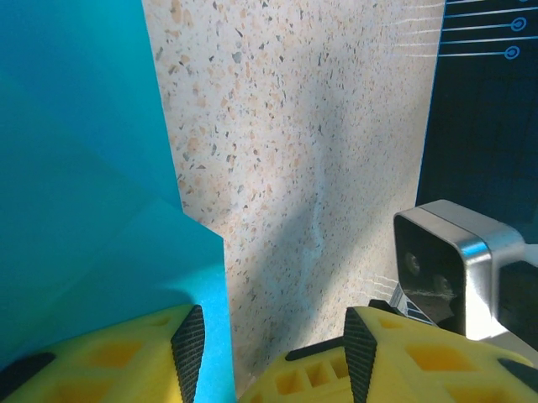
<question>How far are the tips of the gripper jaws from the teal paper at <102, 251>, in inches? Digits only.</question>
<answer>2.0</answer>
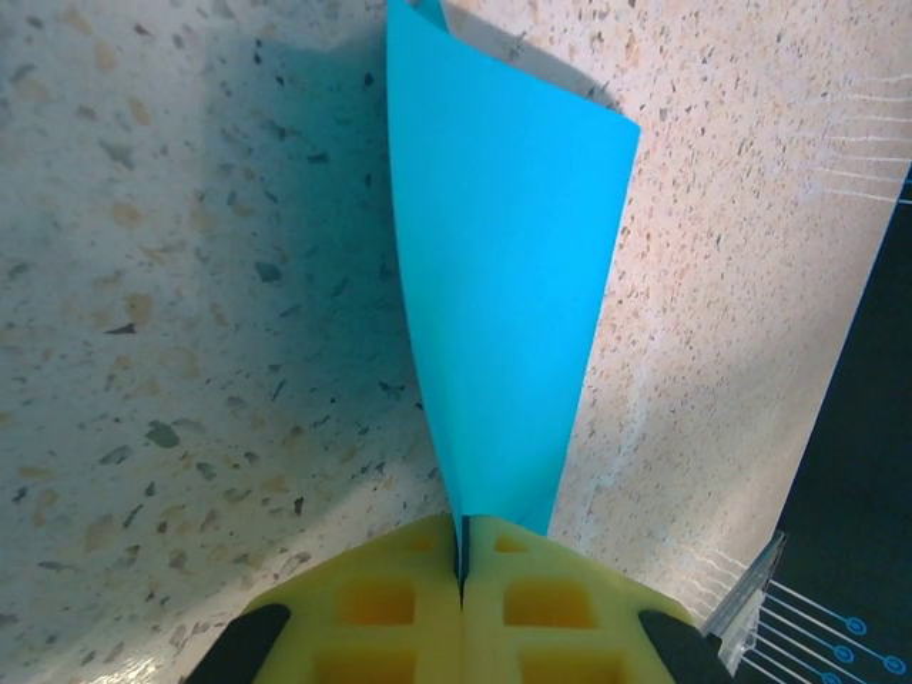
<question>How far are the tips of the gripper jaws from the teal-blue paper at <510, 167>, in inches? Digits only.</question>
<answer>2.7</answer>
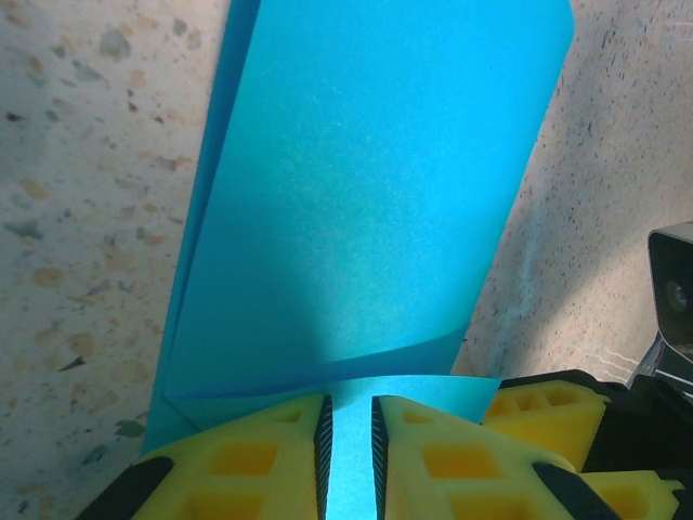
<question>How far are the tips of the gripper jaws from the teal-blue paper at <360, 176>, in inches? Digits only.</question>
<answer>2.0</answer>
